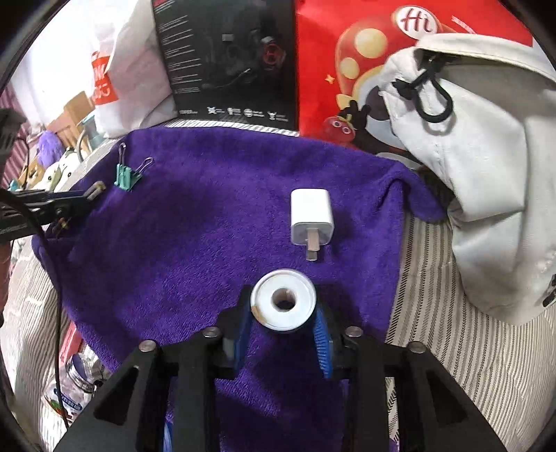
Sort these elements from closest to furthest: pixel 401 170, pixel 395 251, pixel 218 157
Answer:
pixel 395 251 → pixel 401 170 → pixel 218 157

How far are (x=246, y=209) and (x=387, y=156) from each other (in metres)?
0.15

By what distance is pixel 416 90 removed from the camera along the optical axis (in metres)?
0.08

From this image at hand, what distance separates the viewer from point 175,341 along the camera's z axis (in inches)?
4.44

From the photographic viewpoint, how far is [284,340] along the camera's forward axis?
0.371 ft

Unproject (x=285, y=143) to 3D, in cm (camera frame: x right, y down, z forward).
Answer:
(0.3, -7.8, 16.8)

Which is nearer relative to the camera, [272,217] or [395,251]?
[395,251]

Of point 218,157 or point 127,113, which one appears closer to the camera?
point 218,157

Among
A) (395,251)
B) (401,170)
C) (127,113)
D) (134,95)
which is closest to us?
(395,251)

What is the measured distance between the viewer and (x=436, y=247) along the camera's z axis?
0.14 metres

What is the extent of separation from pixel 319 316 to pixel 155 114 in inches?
14.90

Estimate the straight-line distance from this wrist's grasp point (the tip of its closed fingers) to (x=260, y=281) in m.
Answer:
0.03

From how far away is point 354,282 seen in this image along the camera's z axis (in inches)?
5.11

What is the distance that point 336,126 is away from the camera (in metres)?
0.19

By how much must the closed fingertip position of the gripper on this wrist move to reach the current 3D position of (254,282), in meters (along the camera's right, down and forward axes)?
(-0.019, -0.007, 0.005)

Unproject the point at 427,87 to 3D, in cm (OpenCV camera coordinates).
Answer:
(8.1, -8.3, 7.6)

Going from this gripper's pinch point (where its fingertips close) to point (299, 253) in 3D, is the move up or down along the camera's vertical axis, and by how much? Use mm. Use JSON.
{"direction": "up", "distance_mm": 25}

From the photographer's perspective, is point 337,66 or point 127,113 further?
point 127,113

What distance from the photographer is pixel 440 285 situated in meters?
0.13

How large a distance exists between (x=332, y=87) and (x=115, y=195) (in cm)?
26.3

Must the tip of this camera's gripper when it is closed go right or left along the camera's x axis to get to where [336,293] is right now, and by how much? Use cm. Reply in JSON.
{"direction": "right", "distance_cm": 3.2}

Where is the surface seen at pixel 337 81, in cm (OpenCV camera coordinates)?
(5.0, -13.9, 15.1)

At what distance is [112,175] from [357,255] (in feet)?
0.96

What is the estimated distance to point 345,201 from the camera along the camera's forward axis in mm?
162

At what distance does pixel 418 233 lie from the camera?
0.15 meters

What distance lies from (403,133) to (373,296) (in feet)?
0.34

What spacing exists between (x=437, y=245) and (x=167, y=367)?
19.7 cm
